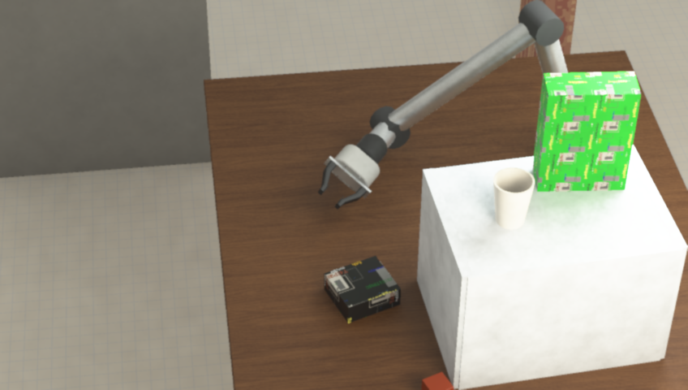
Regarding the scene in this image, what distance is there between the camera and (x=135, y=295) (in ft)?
12.342

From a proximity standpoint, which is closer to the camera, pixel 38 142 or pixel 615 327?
pixel 615 327

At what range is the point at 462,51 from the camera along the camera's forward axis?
4.528m

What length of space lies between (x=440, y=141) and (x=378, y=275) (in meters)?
0.456

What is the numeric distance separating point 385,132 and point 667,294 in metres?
0.691

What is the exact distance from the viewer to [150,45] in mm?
3867

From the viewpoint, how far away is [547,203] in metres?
2.611

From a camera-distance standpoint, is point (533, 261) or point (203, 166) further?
point (203, 166)

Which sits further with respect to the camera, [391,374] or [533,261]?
[391,374]

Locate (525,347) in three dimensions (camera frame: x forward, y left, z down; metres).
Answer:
(2.611, -0.304, 0.255)

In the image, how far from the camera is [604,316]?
2599 millimetres

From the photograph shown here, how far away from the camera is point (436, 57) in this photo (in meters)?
4.506

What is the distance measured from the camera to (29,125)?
398.2cm

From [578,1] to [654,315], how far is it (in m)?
2.259

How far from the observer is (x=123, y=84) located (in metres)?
3.934

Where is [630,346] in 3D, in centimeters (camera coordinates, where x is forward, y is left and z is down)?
(266.3, -49.1, 25.9)

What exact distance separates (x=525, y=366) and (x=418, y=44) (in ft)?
6.723
